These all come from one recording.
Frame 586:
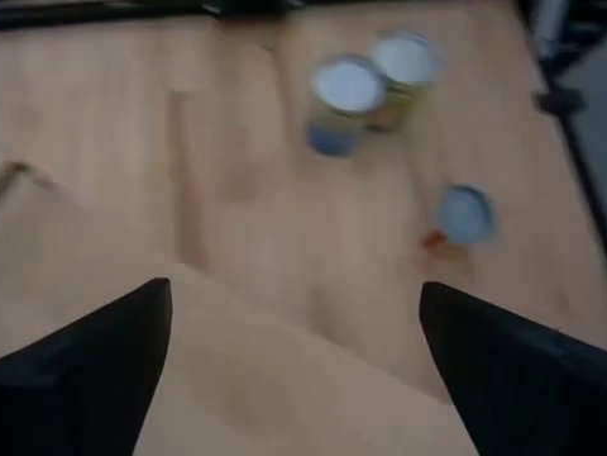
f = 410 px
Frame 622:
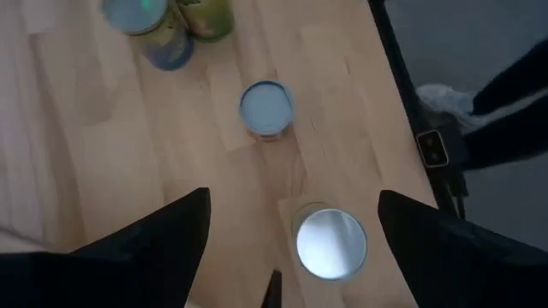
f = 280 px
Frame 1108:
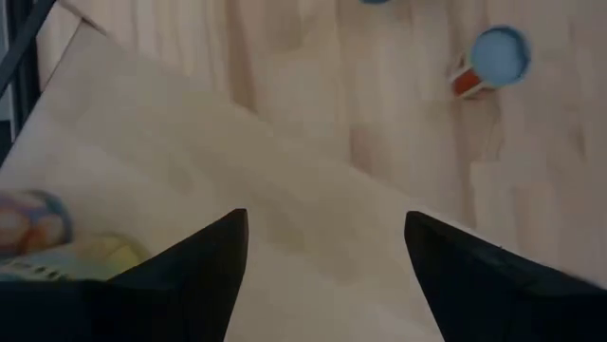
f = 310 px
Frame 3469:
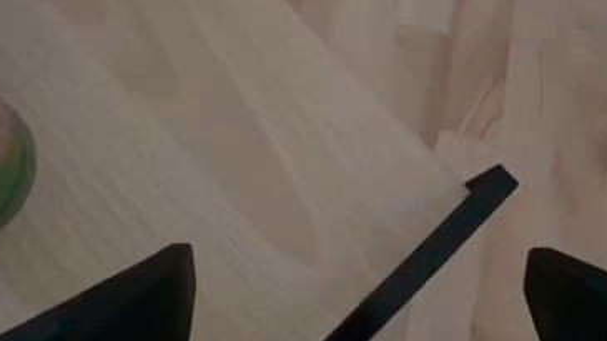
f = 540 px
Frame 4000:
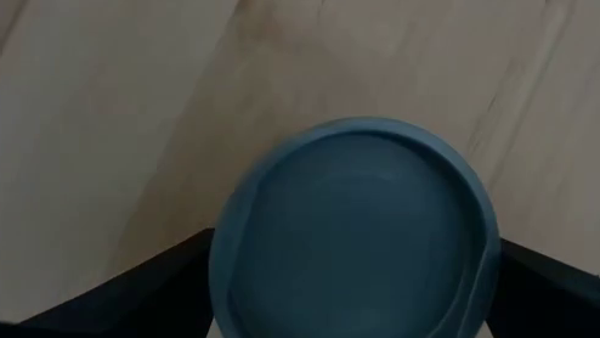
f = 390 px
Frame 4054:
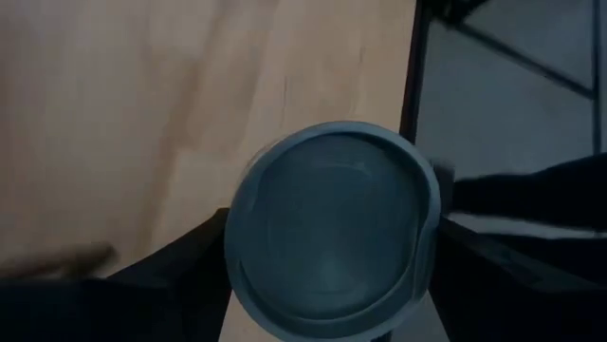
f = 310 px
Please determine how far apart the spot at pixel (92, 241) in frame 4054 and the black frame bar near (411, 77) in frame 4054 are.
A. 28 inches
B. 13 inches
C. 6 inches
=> B.
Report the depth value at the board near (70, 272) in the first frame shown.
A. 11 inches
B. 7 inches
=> A.
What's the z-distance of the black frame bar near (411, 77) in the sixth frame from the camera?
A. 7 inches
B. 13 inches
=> B.
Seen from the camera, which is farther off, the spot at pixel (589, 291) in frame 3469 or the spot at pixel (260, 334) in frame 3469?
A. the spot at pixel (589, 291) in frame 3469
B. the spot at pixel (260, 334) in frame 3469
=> B.
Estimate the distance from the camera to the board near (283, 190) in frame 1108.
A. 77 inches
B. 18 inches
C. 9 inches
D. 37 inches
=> C.
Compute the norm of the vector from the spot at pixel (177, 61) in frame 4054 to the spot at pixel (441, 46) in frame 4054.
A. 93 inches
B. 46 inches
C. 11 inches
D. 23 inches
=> C.
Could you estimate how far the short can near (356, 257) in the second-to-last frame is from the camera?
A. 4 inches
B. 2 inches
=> A.
